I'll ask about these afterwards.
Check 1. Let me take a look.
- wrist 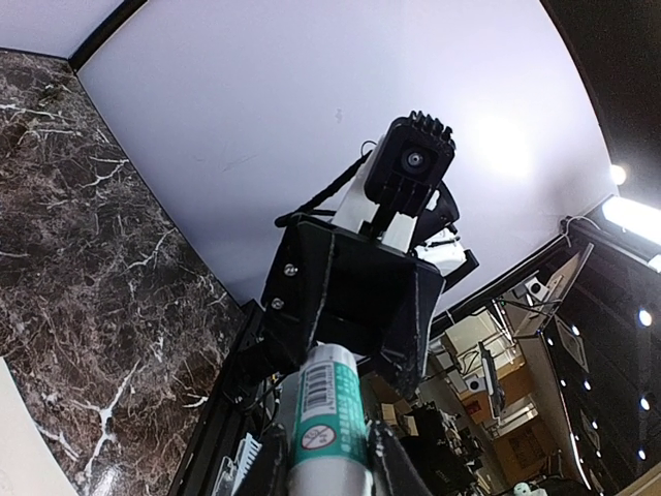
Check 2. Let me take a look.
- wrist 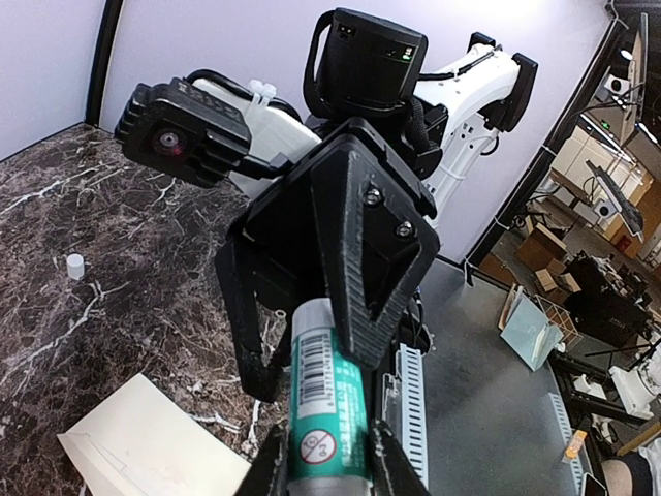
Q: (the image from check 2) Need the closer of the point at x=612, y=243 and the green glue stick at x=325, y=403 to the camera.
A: The green glue stick at x=325, y=403
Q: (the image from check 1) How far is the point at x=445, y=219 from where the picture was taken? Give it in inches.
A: 10.9 inches
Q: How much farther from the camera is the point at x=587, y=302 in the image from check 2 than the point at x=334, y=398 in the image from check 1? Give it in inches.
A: 100.2 inches
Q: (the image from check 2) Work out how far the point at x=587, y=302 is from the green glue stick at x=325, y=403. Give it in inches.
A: 141.3 inches
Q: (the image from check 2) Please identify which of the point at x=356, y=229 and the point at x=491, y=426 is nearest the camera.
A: The point at x=356, y=229
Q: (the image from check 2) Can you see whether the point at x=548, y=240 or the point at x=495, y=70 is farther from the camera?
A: The point at x=548, y=240
